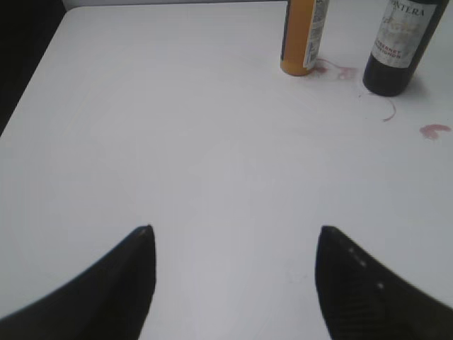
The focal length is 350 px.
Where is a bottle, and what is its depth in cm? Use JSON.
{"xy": [409, 21], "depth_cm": 38.3}
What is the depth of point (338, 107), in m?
0.458
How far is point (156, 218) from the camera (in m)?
0.364
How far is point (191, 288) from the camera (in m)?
0.318
